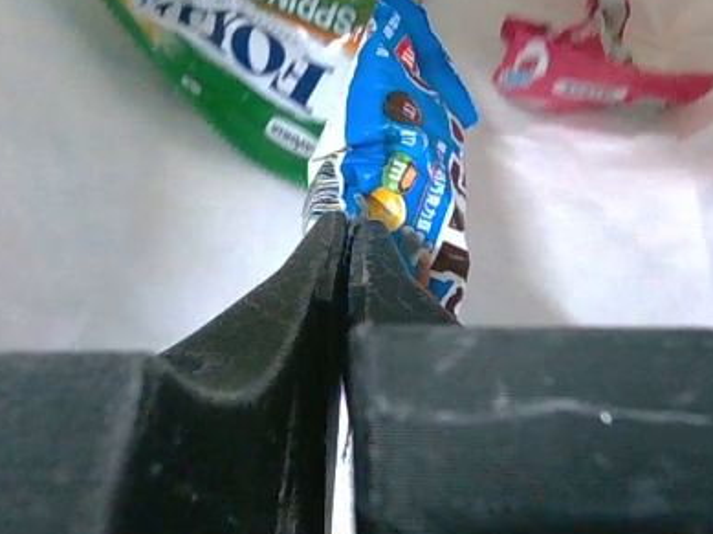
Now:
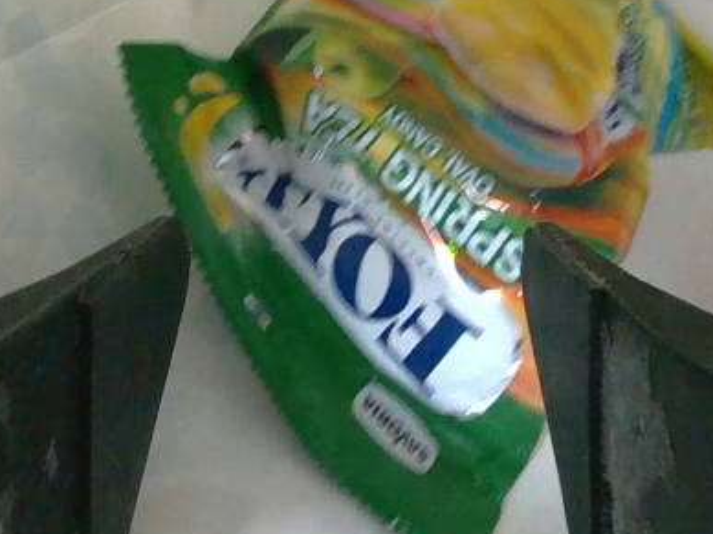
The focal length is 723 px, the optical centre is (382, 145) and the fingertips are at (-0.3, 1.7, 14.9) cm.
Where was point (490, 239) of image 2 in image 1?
[327, 11]
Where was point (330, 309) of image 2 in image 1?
[236, 74]
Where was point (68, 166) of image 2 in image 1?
[45, 15]
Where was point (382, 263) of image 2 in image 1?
[262, 40]
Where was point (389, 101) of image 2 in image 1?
out of view
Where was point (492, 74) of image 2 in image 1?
out of view
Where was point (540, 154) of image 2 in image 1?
out of view
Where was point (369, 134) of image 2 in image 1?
out of view
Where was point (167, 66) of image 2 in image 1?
out of view
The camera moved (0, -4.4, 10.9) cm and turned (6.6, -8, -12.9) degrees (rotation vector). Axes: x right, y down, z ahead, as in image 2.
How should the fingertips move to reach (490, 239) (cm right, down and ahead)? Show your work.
Match in image 1: (327, 11)
Lens distortion: small
With the camera's turn undone = (327, 11) rotated by (-6.6, 8, 12.9) degrees = (449, 98)
Disparity in y = 98 - 239 = -141 px
Pixels from centre = 98 - 145 = -47 px
Depth = (focal length · move down - pixels from centre · move ahead) / disparity = (723 · (-4.4) - (-47) · 10.9) / (-141) = (-3181.2 - (-512.3)) / (-141) = -2668.9 / (-141) = 18.9 cm
Right of the camera = (x - centre x) · depth / focal length = (490 - 382) · 18.9 / 723 = 2.8 cm
Down from the camera = (y - centre y) · depth / focal length = (239 - 145) · 18.9 / 723 = 2.5 cm
From the fingertips = (right, down, depth) - fingertips = (2.8, 2.5, 18.9) - (-0.3, 1.7, 14.9) = (3.1, 0.8, 4.0) cm
Would the fingertips close on that exact spot? no
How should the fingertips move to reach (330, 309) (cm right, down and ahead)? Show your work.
Match in image 1: (236, 74)
Lens distortion: small
With the camera's turn undone = (236, 74) rotated by (-6.6, 8, 12.9) degrees = (348, 139)
Disparity in y = 139 - 309 = -170 px
Pixels from centre = 139 - 145 = -6 px
Depth = (focal length · move down - pixels from centre · move ahead) / disparity = (723 · (-4.4) - (-6) · 10.9) / (-170) = (-3181.2 - (-65.4)) / (-170) = -3115.8 / (-170) = 18.3 cm
Right of the camera = (x - centre x) · depth / focal length = (330 - 382) · 18.3 / 723 = -1.3 cm
Down from the camera = (y - centre y) · depth / focal length = (309 - 145) · 18.3 / 723 = 4.2 cm
From the fingertips = (right, down, depth) - fingertips = (-1.3, 4.2, 18.3) - (-0.3, 1.7, 14.9) = (-1.0, 2.5, 3.4) cm
Would the fingertips close on that exact spot? no
